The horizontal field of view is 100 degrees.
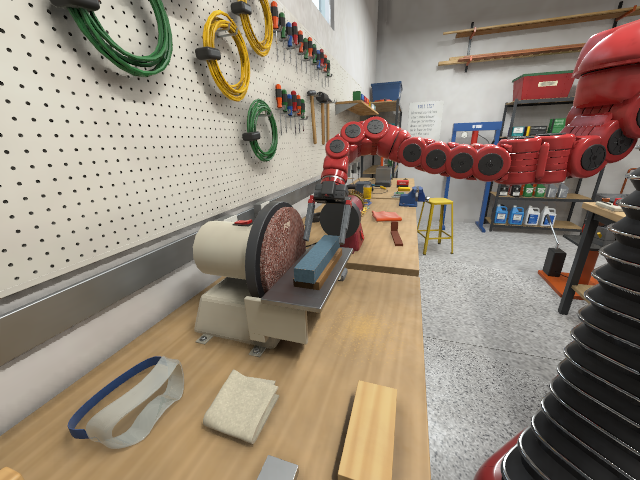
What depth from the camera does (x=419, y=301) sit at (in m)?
0.814

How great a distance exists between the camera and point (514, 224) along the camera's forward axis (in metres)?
4.034

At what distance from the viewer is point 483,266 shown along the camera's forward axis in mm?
3031

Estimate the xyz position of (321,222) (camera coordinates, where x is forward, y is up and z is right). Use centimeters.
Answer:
(111.9, 7.2, 0.6)

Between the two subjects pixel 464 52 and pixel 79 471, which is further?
pixel 464 52

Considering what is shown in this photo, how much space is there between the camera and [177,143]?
0.756 m

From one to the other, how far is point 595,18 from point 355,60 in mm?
3110

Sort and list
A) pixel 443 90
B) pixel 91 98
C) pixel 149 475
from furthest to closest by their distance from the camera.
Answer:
pixel 443 90 > pixel 91 98 > pixel 149 475

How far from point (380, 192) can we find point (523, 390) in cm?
173.3

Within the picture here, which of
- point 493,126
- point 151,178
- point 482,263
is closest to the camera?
point 151,178

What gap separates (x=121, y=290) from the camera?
0.637 meters

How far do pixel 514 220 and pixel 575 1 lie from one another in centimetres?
277.7

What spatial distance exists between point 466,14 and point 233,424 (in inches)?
204.82

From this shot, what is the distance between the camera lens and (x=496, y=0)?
359.4 centimetres

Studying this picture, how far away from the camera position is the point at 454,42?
387.0 centimetres

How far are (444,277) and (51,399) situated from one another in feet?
9.584

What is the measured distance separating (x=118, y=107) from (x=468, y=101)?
185.27 inches

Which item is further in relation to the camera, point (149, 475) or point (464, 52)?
point (464, 52)

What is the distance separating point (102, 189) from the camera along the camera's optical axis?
22.83 inches

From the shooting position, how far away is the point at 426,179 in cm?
457.9

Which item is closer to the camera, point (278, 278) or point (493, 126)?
point (278, 278)

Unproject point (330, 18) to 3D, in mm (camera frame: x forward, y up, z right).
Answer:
(2062, 1685, 80)

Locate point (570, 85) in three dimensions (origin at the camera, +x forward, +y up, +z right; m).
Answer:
(3.353, 1.912, 3.099)
